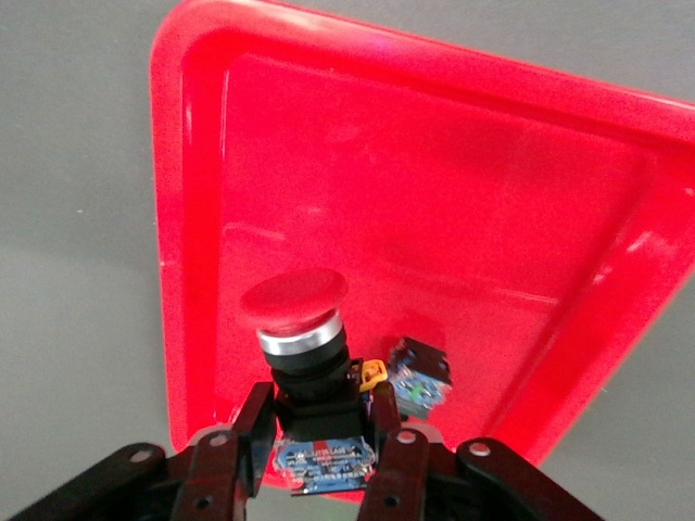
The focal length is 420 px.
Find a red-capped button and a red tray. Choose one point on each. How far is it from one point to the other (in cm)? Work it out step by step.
Red-capped button: pixel (290, 303), depth ≈ 13.6 cm
Red tray: pixel (501, 205), depth ≈ 22.4 cm
Offset in the image plane ≈ 10.9 cm
Depth offset = 22.4 − 13.6 = 8.8 cm
Distance = √(offset in the image plane² + depth offset²) = √(10.9² + 8.8²) = 14.0 cm
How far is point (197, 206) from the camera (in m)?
0.224
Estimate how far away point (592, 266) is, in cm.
23.8
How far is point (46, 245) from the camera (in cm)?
26.3
